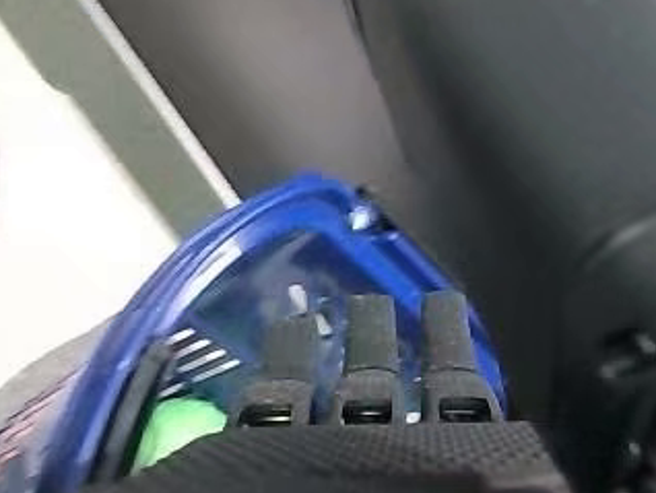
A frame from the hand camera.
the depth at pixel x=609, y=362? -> Its depth is about 1.9 inches.
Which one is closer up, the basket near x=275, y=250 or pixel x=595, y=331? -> Pixel x=595, y=331, it seems.
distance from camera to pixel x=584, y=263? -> 1.9 inches or so.
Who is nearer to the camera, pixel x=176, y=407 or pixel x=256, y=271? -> Pixel x=256, y=271 is closer to the camera.
